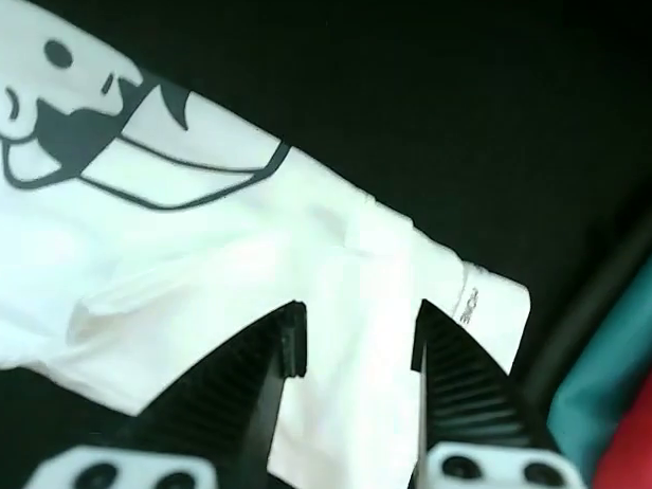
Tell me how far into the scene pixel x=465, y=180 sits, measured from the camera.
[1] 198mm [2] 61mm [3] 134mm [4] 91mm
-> [1] 198mm
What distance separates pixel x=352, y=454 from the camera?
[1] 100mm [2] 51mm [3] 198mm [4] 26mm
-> [3] 198mm
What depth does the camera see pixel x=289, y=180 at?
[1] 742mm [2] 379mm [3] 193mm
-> [3] 193mm
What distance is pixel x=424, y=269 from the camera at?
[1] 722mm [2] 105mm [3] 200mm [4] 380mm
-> [3] 200mm
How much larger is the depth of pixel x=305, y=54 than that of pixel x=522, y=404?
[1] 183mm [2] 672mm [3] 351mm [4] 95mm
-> [4] 95mm
